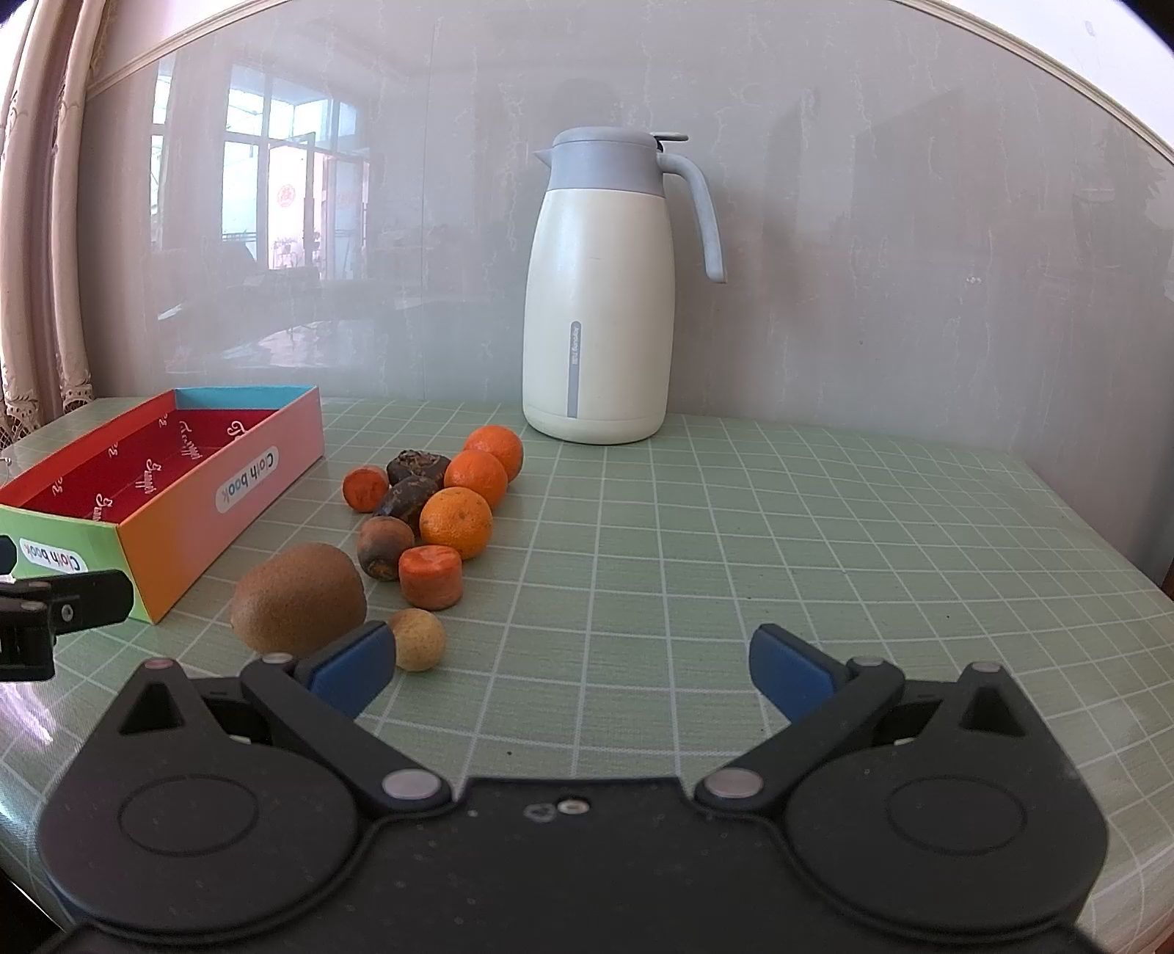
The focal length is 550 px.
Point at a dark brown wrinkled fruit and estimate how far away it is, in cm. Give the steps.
Pixel: (385, 538)
Edge pixels: (368, 575), (396, 518)
Span in the image = sqrt((396 - 368)^2 + (575 - 518)^2) = 64 px
Physical span ≈ 3.2 cm
Depth = focal length * physical span / span in the image = 550 * 3.2 / 64 = 27.5 cm
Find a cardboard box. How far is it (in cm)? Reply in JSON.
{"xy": [189, 448], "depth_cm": 41.3}
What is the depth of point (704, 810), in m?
0.053
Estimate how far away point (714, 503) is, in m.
0.366
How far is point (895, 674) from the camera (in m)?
0.079
